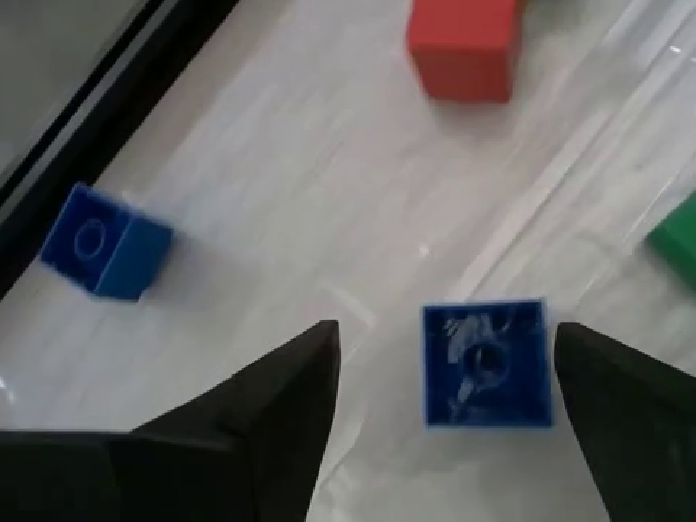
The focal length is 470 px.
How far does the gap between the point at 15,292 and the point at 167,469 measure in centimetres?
21.5

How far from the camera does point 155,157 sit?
0.667 ft

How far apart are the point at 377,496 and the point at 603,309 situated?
9.0 cm

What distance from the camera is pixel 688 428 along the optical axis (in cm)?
5.8

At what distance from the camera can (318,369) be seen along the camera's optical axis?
0.088 metres

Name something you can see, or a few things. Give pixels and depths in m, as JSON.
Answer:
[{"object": "dark frame rail", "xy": [55, 131], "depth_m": 0.219}, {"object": "round stud", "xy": [487, 364], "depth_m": 0.131}, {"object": "red cube", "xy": [464, 52], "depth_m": 0.134}]

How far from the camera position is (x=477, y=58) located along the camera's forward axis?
135mm

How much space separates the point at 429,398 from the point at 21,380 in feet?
0.580

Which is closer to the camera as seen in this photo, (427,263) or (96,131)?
(427,263)

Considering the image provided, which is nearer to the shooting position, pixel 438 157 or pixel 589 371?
pixel 589 371

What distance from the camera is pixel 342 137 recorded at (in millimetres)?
173

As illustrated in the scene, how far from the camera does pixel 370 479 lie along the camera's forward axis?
0.484 ft

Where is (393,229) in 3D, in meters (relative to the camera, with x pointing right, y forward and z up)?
(0.016, 0.159, 0.011)

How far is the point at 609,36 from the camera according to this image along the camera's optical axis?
0.476 feet

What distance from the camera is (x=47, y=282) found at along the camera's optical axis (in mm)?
213

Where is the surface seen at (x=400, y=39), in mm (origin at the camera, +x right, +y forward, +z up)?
(20, 172, 81)

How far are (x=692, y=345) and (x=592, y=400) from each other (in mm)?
63

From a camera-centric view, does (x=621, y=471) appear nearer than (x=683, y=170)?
Yes
